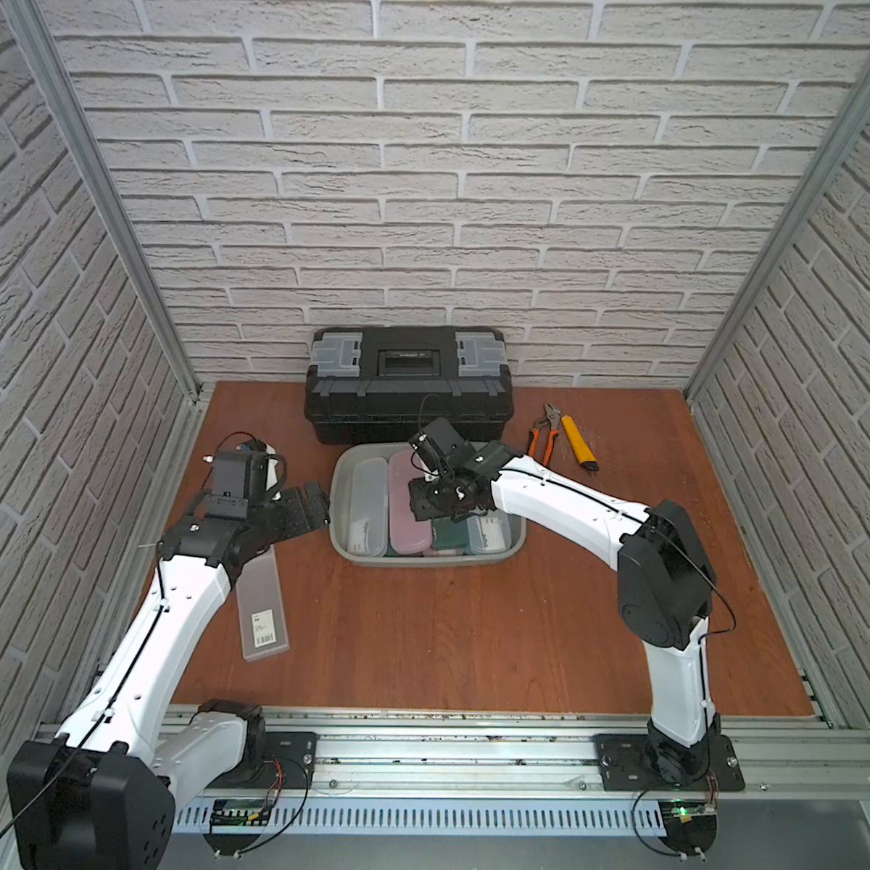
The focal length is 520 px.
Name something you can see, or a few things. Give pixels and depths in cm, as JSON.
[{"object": "black plastic toolbox", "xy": [419, 382], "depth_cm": 99.8}]
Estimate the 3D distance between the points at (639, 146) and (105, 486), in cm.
107.6
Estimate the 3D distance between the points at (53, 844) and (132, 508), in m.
0.726
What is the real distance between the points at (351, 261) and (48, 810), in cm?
90.4
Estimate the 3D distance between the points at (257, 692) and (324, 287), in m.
0.752
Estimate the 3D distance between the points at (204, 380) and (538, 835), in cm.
110.1
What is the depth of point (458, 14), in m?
0.720
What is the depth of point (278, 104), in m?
0.807
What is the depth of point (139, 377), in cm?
104.6
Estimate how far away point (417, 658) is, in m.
0.847
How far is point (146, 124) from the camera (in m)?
0.834
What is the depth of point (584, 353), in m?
1.202
